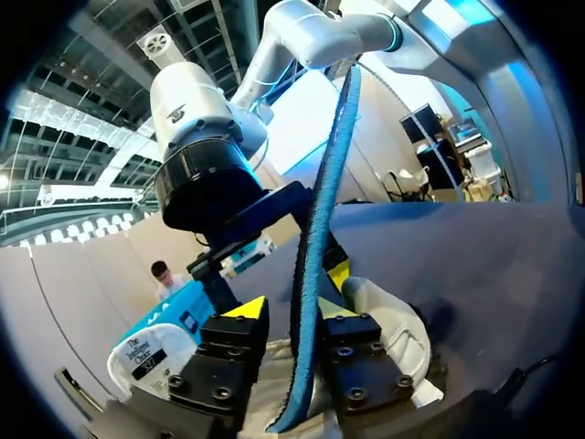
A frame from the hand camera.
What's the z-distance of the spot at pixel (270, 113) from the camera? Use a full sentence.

The z-distance from the camera to the spot at pixel (270, 113) is 0.627 m.

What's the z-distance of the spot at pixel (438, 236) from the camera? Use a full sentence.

The z-distance from the camera to the spot at pixel (438, 236) is 0.248 m.

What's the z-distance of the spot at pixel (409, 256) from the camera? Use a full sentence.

The z-distance from the camera to the spot at pixel (409, 256) is 0.264 m.

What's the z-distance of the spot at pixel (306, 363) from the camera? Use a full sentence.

The z-distance from the camera to the spot at pixel (306, 363) is 0.062 m.

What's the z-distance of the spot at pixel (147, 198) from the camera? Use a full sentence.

The z-distance from the camera to the spot at pixel (147, 198) is 5.471 m.

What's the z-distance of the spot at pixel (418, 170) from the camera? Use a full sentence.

The z-distance from the camera to the spot at pixel (418, 170) is 2.056 m.

